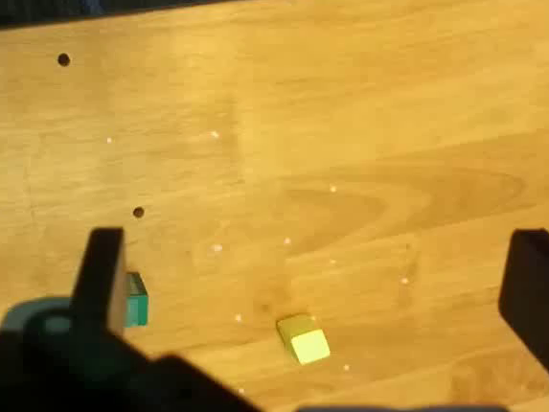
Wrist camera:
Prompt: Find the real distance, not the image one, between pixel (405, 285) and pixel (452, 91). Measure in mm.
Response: Just about 177 mm.

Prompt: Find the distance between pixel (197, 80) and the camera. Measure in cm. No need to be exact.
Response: The depth is 53 cm.

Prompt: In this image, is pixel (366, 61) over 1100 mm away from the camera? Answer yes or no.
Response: no

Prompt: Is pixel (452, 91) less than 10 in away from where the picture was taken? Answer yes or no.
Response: no

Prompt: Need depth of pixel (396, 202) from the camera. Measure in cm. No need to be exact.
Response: Looks like 62 cm.

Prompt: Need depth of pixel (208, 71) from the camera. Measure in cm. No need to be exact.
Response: Around 53 cm.

